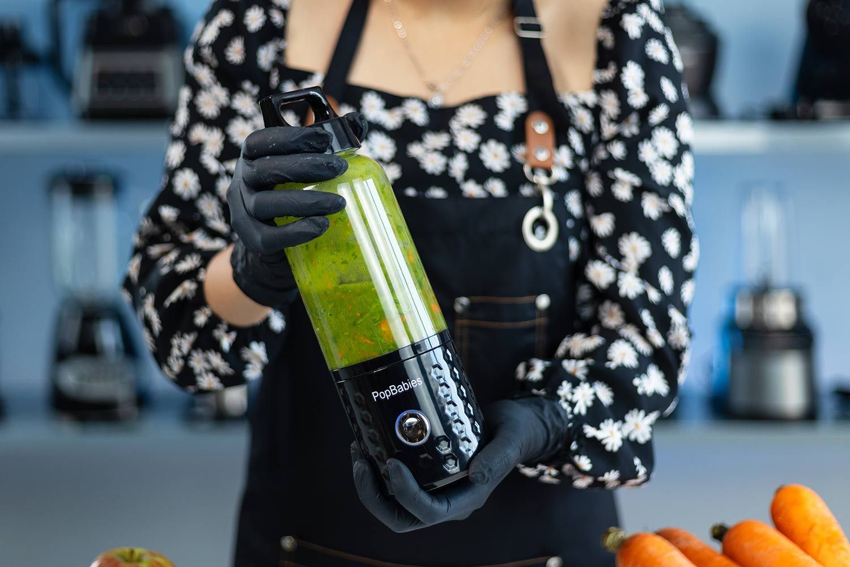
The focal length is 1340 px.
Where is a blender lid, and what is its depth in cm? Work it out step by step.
Position in the image: (319, 112)
Edge pixels: (267, 96), (360, 140)
Size in the image = √((360 − 267)² + (140 − 96)²) = 103 px
Real size ≈ 7.1 cm
Distance from the camera = focal length × real size ÷ size in the image = 1340 × 7.1 ÷ 103 = 92.4 cm
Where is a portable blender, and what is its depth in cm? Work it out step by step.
Position in the image: (379, 318)
Edge pixels: (301, 90), (440, 485)
Size in the image = √((440 − 301)² + (485 − 90)²) = 419 px
Real size ≈ 28.7 cm
Distance from the camera = focal length × real size ÷ size in the image = 1340 × 28.7 ÷ 419 = 91.8 cm
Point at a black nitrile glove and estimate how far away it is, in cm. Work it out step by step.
Position in the image: (485, 468)
Edge pixels: (373, 512), (565, 417)
Size in the image = √((565 − 373)² + (512 − 417)²) = 214 px
Real size ≈ 15.3 cm
Distance from the camera = focal length × real size ÷ size in the image = 1340 × 15.3 ÷ 214 = 95.8 cm
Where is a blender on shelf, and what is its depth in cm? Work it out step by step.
Position in the image: (89, 303)
Edge pixels: (79, 170), (98, 418)
Size in the image = √((98 − 79)² + (418 − 170)²) = 249 px
Real size ≈ 35.1 cm
Distance from the camera = focal length × real size ÷ size in the image = 1340 × 35.1 ÷ 249 = 188.9 cm
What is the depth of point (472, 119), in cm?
120.0
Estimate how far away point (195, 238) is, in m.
1.205
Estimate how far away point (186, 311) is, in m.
1.149
